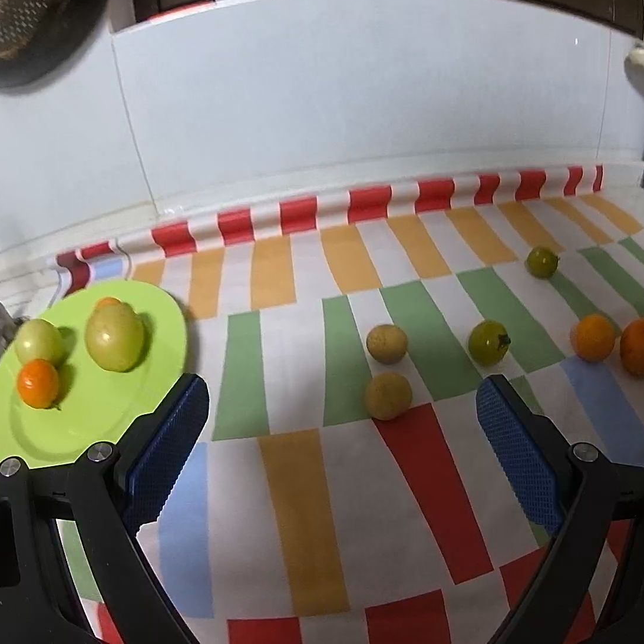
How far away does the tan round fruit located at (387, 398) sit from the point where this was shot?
about 196 millimeters
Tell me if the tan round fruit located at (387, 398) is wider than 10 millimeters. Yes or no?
yes
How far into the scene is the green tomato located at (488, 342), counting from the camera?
about 217 millimeters
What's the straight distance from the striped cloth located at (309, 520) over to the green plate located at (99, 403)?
about 176 millimeters
